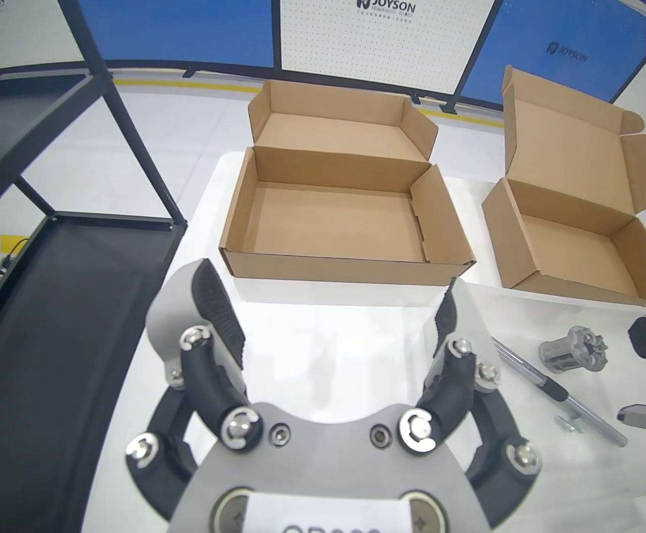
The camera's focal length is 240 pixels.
The image puts the rod located at (556, 388) at a depth of 11 inches.
Between the spot at pixel (524, 458) and the spot at pixel (158, 233), the one that comes first in depth is the spot at pixel (524, 458).
The estimated depth of the spot at pixel (412, 494) from the camera is 2 inches.
From the viewpoint of this photo, the spot at pixel (557, 338) is 13 inches away.
A straight line from the spot at pixel (468, 361) to the rod located at (556, 388) would be 14 inches long.
Between the spot at pixel (330, 152) and the spot at pixel (187, 299), the one closer to the camera is the spot at pixel (187, 299).
The distance from the camera to the spot at pixel (468, 361) comes out to 3 inches.
